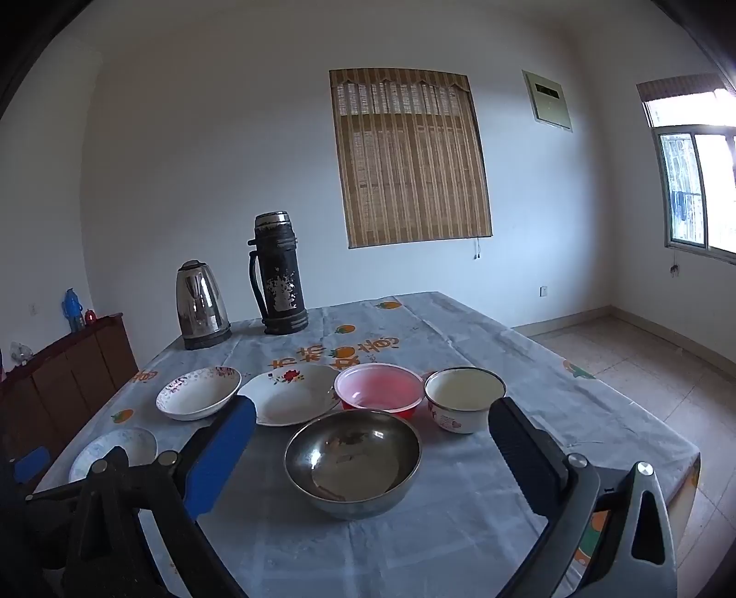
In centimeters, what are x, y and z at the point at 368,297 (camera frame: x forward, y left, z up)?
(212.9, 1.8, 14.5)

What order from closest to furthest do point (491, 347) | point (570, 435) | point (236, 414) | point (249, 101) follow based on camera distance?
point (236, 414)
point (570, 435)
point (491, 347)
point (249, 101)

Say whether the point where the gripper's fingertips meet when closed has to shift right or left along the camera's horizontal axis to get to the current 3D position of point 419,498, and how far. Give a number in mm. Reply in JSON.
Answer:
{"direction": "right", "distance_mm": 47}

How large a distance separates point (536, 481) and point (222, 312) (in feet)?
2.843

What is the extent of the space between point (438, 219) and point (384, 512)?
213.7cm

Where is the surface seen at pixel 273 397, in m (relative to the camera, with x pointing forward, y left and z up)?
(0.441, 0.163, -0.135)

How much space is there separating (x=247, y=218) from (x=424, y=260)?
137.1cm

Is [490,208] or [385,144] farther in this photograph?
[490,208]

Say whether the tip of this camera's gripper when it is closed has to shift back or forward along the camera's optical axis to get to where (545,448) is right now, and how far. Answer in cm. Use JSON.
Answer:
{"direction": "back", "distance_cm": 6.3}

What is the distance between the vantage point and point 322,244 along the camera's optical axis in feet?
6.484

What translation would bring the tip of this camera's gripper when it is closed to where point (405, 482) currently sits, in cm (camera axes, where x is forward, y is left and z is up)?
(6.3, -2.6, -9.3)

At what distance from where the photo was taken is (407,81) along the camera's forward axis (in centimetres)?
171.4

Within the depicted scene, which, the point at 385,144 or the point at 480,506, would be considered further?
the point at 385,144

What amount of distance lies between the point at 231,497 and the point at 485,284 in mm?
2334

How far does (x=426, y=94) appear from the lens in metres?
1.771

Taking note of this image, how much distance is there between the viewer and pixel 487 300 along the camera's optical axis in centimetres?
227.3

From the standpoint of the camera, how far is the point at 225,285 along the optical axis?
1940 millimetres

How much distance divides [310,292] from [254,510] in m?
1.897

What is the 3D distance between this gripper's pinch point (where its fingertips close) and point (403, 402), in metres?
0.264

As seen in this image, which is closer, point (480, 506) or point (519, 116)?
point (480, 506)

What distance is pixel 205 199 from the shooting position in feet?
5.704

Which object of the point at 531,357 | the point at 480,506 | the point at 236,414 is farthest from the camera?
the point at 531,357

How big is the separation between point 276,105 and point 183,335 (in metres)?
1.911

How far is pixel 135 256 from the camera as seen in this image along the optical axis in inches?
68.33

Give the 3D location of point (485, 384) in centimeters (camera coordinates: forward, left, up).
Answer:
(35.8, -15.7, -9.3)

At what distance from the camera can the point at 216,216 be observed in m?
1.791

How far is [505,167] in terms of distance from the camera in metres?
1.999
